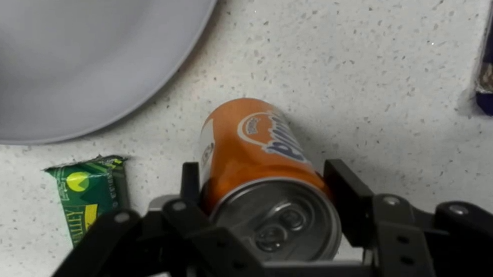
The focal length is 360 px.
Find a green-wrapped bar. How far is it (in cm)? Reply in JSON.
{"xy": [87, 197], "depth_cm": 24.1}
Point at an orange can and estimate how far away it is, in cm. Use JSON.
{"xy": [255, 142], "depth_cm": 16.5}
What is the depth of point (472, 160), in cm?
25.0
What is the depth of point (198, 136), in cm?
24.6
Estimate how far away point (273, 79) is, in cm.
22.9
